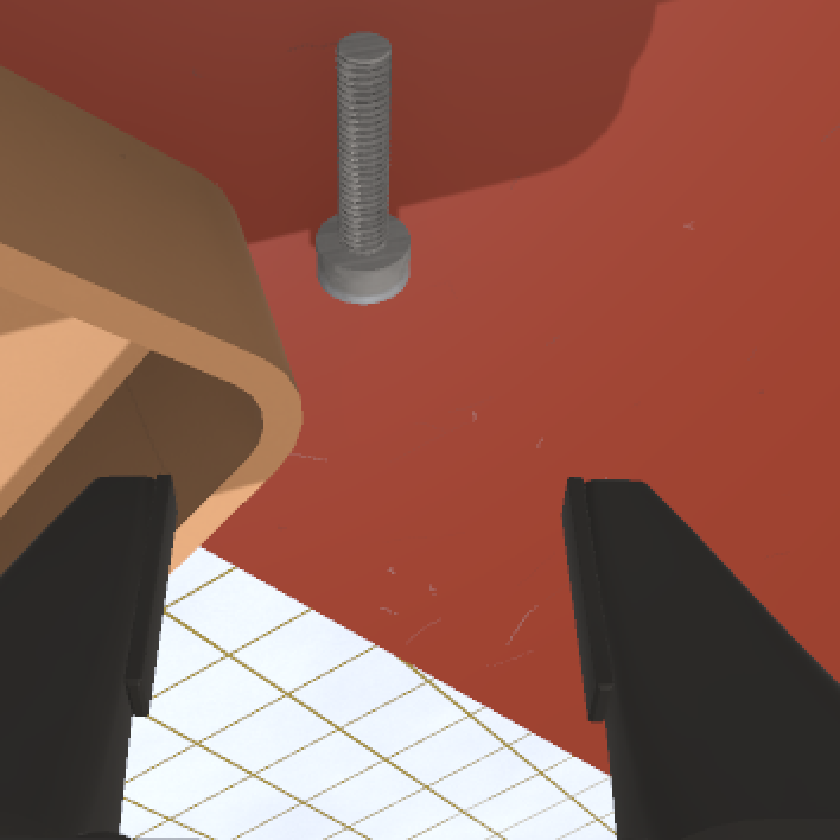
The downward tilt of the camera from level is 39°.
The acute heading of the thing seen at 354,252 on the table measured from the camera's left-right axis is 88°.
